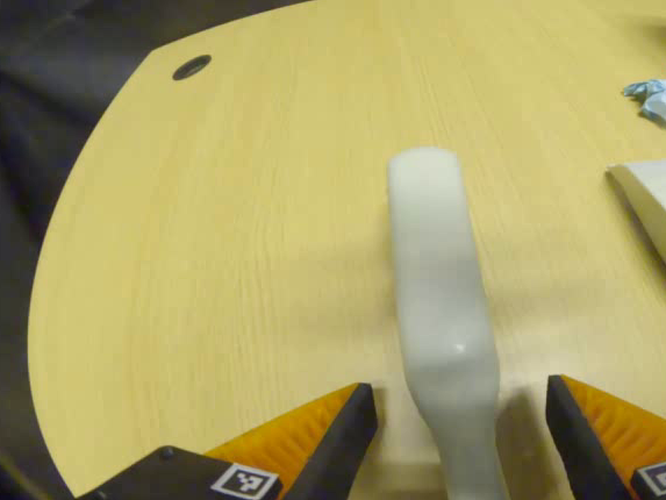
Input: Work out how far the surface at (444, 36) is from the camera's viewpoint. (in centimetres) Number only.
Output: 30.1
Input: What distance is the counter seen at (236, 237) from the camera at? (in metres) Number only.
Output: 0.237
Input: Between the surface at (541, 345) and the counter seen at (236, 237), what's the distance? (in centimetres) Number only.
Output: 19.1
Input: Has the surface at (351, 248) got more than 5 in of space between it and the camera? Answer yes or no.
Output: yes
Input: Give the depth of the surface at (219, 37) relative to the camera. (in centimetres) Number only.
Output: 43.3
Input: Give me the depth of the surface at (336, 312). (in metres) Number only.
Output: 0.194
